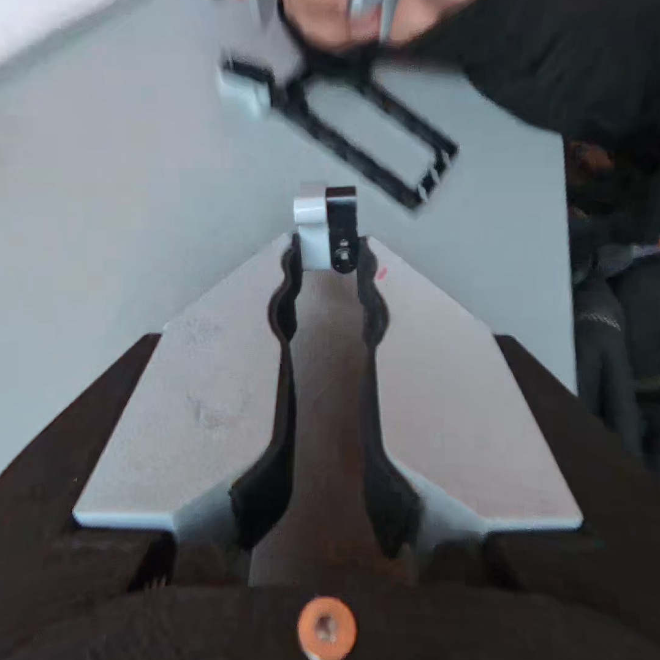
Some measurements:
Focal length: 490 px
[INFO] farther one between the surface at 528,439 and the surface at 256,89: the surface at 256,89
[INFO] range the surface at 352,249 to the surface at 22,458: 8.7 centimeters
[INFO] the surface at 557,73 range from camera: 26.3 centimeters
[INFO] camera depth of the surface at 546,575: 6.1 centimeters
[INFO] the surface at 352,249 farther than the surface at 22,458 by: 5.9 centimeters
